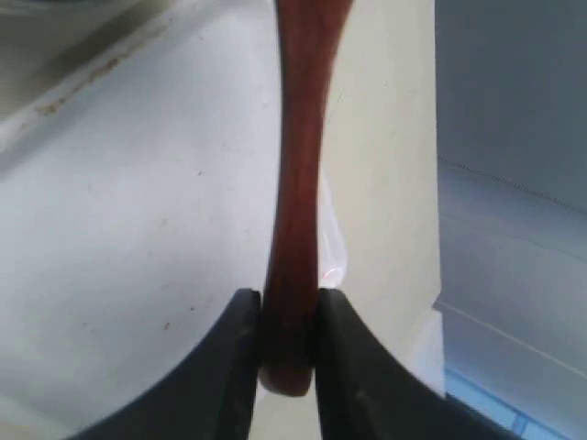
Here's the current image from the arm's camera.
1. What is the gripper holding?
A long, glossy reddish-brown object
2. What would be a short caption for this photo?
Gripper holding a long reddish-brown object
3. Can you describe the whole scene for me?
A close-up view shows a long, glossy, dark reddish-brown object between two black gripper fingers. Behind it are a white surface with small dark specks and a beige area, with blurry grey bands on the right.
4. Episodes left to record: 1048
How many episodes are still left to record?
There are 1048 episodes left to record.
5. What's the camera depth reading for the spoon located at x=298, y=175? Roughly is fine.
101mm.
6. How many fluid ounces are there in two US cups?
Two US cups hold 16 US fluid ounces.
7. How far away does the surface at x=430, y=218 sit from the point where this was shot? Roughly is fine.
530mm.
